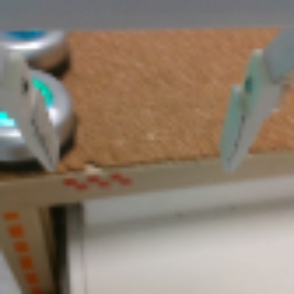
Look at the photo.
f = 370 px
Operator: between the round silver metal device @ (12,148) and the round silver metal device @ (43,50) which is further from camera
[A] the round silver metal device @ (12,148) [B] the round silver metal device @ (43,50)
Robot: B
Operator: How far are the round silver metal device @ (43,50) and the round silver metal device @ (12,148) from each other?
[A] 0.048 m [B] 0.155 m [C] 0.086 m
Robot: C
